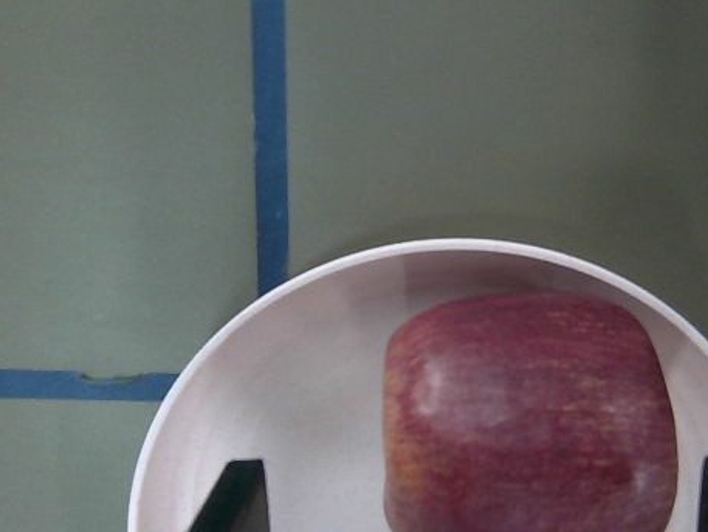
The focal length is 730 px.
Prompt: Looking at a transparency of this image from the side where it reads correctly, is the apple to the right or left?
A. right
B. left
Response: A. right

Prompt: Hooking the apple and towing it leftward across the picture would take it which way, toward the centre or away from the centre?
A. away from the centre
B. toward the centre
Response: B. toward the centre

